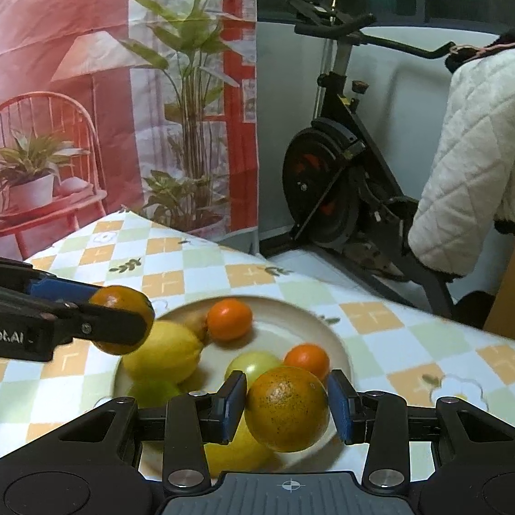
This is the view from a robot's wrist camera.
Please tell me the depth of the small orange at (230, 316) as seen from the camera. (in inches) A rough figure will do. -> Roughly 12 in
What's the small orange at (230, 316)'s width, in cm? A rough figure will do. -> Roughly 4 cm
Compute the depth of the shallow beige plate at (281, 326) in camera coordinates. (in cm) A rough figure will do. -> Roughly 33 cm
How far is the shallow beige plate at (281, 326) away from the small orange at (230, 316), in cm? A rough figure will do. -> Roughly 5 cm
